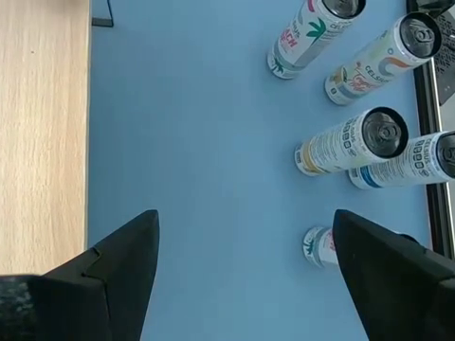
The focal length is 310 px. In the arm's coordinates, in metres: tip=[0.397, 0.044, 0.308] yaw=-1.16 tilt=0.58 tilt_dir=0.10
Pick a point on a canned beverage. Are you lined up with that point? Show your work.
Canned beverage: pixel (406, 46)
Spot straight below the gripper: (185, 228)
Gap right in the image: about 0.221 m
Gap up in the image: about 0.192 m
Image right, in the arm's axes = (cos(yaw), sin(yaw)) = (cos(-1.16), sin(-1.16)) = (0.399, -0.917)
Image up, in the arm's axes = (-sin(yaw), cos(yaw)) = (0.917, 0.399)
Move = gap right * image right + gap up * image up = 0.221 * (0.399, -0.917) + 0.192 * (0.917, 0.399) = (0.264, -0.126) m
Goal = tip + move = (0.397, 0.044) + (0.264, -0.126) = (0.661, -0.082) m
Length of the move = sqrt(0.264^2 + (-0.126)^2) = 0.293 m
Lined up (within 0.02 m)? 0.293 >= 0.02, so no
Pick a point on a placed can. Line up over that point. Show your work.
Placed can: pixel (366, 140)
Spot straight below the gripper: (185, 228)
Gap right in the image: about 0.166 m
Gap up in the image: about 0.086 m
Image right, in the arm's axes = (cos(yaw), sin(yaw)) = (cos(-1.16), sin(-1.16)) = (0.399, -0.917)
Image up, in the arm's axes = (-sin(yaw), cos(yaw)) = (0.917, 0.399)
Move = gap right * image right + gap up * image up = 0.166 * (0.399, -0.917) + 0.086 * (0.917, 0.399) = (0.145, -0.118) m
Goal = tip + move = (0.397, 0.044) + (0.145, -0.118) = (0.542, -0.074) m
Length of the move = sqrt(0.145^2 + (-0.118)^2) = 0.187 m
Lined up before the move (within 0.02 m)? 0.187 >= 0.02, so no
